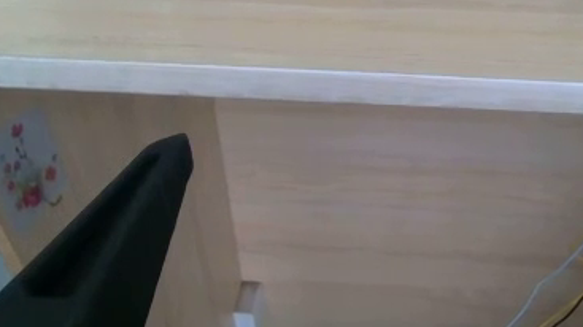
Q1. closest to cam between pixel (x=96, y=113) and pixel (x=385, y=262)?
A: pixel (x=385, y=262)
B: pixel (x=96, y=113)
A1. B

Q2. Is pixel (x=582, y=234) less than 120 cm away from where the picture was taken?
A: Yes
B: No
A2. A

Q3. I need to know: is pixel (x=326, y=110) over 35 cm from the camera?
A: No
B: Yes
A3. B

Q4. For this image, is pixel (x=393, y=142) less than 160 cm away from the camera?
A: No
B: Yes
A4. B

Q5. what is distance of pixel (x=294, y=156) to the camera
A: 173.7 cm
B: 665.6 cm
C: 340.1 cm
D: 88.8 cm
A5. D

Q6. Depth estimate for pixel (x=294, y=181), please.
A: 47.0 cm
B: 181.8 cm
C: 357.4 cm
D: 92.5 cm
A6. D

Q7. I want to know how far pixel (x=326, y=110) is from pixel (x=294, y=181).
A: 34.5 cm
B: 16.4 cm
A7. B

Q8. How far is pixel (x=582, y=234) located from pixel (x=96, y=113)?
A: 52.4 cm
B: 83.9 cm
C: 20.4 cm
D: 32.7 cm
A8. B

